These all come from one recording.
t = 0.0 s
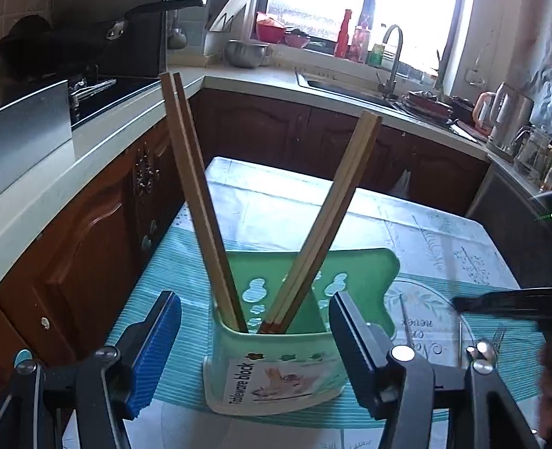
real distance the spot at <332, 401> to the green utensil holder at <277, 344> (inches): 6.1
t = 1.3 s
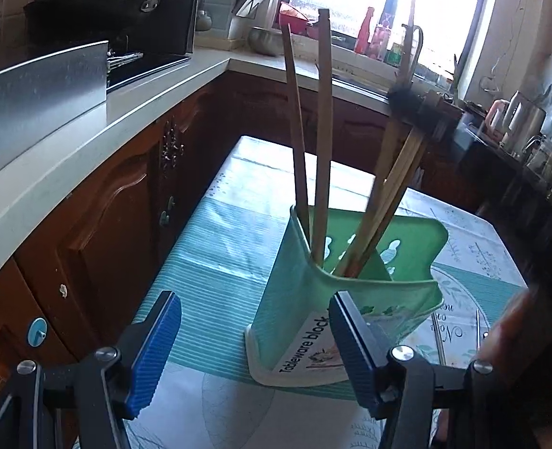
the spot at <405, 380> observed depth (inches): 2.5
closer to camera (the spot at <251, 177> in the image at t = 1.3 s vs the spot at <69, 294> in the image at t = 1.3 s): spot at <69, 294> in the image at t = 1.3 s
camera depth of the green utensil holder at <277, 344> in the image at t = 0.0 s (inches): 5.6
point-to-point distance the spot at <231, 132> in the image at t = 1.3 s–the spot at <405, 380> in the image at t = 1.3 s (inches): 37.2
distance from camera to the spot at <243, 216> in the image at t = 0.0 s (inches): 17.0
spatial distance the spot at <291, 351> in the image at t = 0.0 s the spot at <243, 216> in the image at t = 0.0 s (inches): 11.8
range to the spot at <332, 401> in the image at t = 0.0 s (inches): 9.4
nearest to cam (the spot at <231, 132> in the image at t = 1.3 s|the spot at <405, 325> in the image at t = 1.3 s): spot at <405, 325> in the image at t = 1.3 s
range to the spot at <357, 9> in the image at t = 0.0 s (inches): 45.2
